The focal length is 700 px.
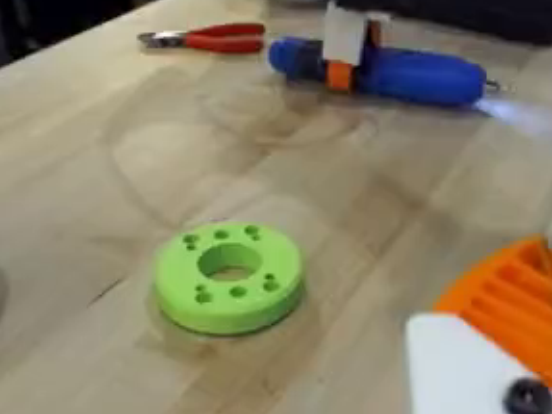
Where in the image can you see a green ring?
(227,276)

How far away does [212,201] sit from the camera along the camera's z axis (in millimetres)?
524

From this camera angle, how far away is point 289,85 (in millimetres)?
687

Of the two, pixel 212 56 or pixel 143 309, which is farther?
pixel 212 56

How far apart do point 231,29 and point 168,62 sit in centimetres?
9.0

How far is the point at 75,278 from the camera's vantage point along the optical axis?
457 mm

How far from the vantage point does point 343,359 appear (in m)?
0.39

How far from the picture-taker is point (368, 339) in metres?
0.40

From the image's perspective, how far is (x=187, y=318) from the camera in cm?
40.1

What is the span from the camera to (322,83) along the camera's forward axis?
688 mm

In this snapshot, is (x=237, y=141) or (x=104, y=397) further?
(x=237, y=141)

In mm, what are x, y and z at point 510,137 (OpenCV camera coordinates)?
(203, -60, 586)

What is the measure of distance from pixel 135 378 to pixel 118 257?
0.11m

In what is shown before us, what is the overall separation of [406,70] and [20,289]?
371mm

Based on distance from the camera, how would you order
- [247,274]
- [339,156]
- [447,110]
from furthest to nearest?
[447,110], [339,156], [247,274]

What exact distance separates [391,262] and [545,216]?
128mm

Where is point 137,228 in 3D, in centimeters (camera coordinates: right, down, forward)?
(-9.3, 1.5, 49.8)

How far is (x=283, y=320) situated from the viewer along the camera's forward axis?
41.4 centimetres
